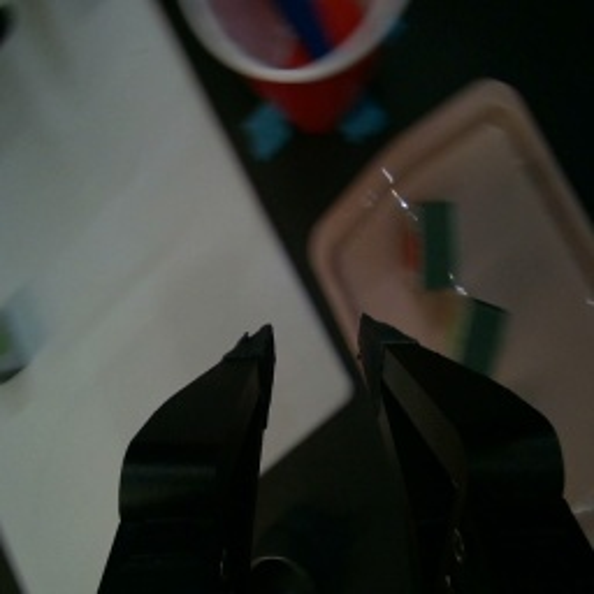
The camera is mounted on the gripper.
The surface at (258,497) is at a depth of 25.2cm.
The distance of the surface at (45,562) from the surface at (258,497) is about 17.4cm.
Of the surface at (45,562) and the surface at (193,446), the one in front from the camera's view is the surface at (193,446).
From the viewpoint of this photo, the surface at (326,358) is 24.6cm away.
